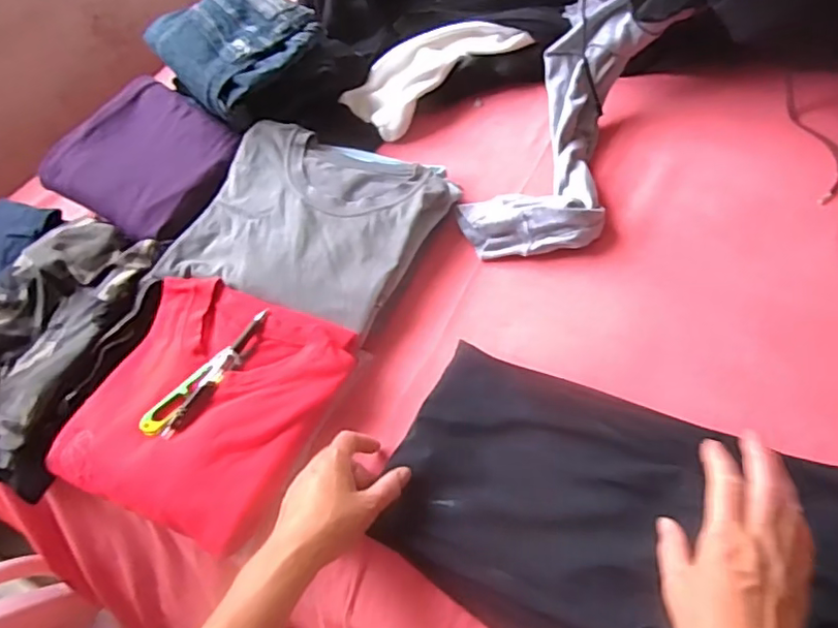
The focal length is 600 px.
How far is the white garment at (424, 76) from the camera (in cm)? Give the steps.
Endpoints: (379, 136), (525, 31)
Actual span ≈ 25.7 cm
Span in pixels = sqrt((525 - 379)^2 + (136 - 31)^2) = 180 px
Distance from the camera = focal length * actual span / span in pixels = 600 * 25.7 / 180 = 85.7 cm
